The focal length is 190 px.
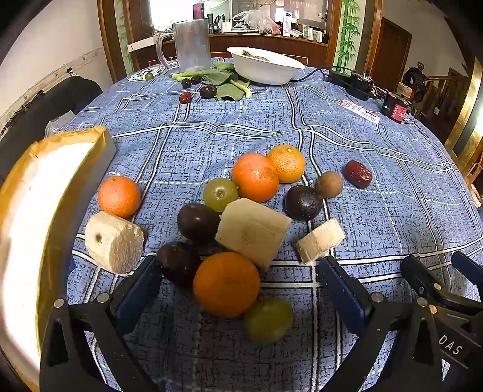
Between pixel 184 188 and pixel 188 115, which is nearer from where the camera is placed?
pixel 184 188

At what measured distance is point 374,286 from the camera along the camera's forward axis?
0.315 feet

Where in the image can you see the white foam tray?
(45,187)

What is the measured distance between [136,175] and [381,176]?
25.4 cm

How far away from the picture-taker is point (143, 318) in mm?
85

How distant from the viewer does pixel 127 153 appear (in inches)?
6.86

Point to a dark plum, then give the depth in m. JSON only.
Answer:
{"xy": [178, 262], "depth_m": 0.092}

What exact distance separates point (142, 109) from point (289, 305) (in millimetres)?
318

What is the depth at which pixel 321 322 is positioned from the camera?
0.088m

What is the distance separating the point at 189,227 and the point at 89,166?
0.127 metres

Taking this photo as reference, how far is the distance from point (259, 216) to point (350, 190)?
105 millimetres

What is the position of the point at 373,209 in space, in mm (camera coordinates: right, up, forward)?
(120, -6, 136)

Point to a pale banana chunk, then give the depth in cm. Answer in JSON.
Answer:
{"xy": [252, 231], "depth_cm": 9.4}

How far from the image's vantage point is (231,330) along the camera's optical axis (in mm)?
88

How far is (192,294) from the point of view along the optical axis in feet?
0.326

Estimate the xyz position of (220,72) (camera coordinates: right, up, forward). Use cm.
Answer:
(-3.7, 25.1, 29.1)

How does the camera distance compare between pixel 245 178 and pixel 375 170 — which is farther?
pixel 375 170

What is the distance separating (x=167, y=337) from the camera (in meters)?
0.081

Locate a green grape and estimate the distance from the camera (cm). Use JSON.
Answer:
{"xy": [268, 320], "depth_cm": 7.7}

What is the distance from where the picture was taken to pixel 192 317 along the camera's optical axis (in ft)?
0.298

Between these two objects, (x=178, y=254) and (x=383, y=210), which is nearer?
(x=178, y=254)
